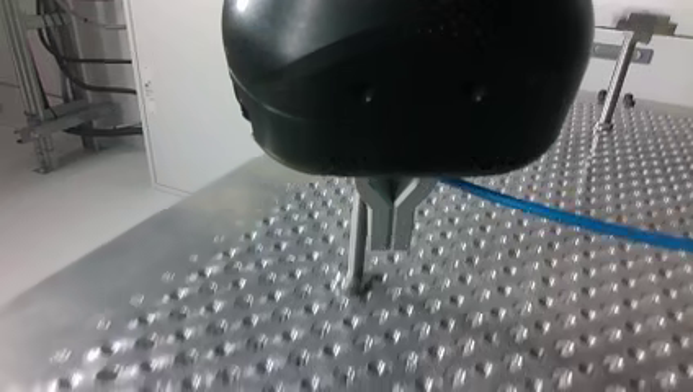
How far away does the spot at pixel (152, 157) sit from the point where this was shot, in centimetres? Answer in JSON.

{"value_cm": 166}

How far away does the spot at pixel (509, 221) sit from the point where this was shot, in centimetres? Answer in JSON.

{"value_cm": 32}

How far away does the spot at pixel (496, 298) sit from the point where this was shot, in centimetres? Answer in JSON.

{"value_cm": 25}

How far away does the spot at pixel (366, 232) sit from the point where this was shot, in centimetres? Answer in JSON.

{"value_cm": 24}

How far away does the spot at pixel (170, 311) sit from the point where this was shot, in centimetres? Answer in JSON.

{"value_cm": 23}

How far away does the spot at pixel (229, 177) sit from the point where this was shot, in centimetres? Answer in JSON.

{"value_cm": 35}

